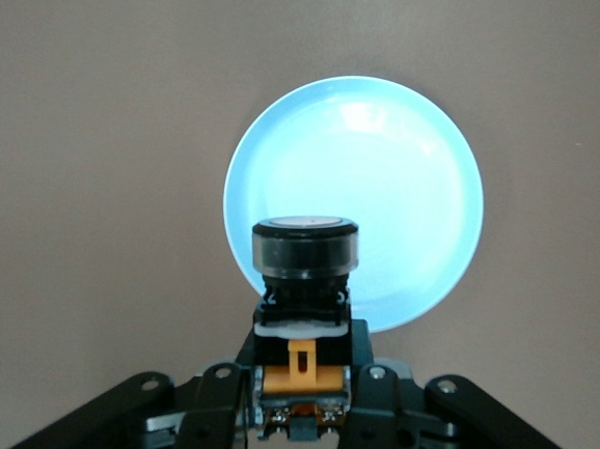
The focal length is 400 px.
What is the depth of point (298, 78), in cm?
29.9
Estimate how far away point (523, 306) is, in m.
0.314
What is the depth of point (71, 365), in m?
0.327
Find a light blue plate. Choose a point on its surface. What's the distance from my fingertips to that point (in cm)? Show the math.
Where the fingertips would meet: pixel (310, 356), depth ≈ 16.4 cm
Light blue plate: pixel (358, 148), depth ≈ 29.9 cm
Ahead = object depth - fingertip depth = 29.9 - 16.4 = 13.5 cm
Right of the fingertips ≈ 2.7 cm
Down from the fingertips ≈ -10.4 cm
Distance = √(ahead² + right² + down²) = √(13.5² + 2.7² + (-10.4)²) = 17.3 cm
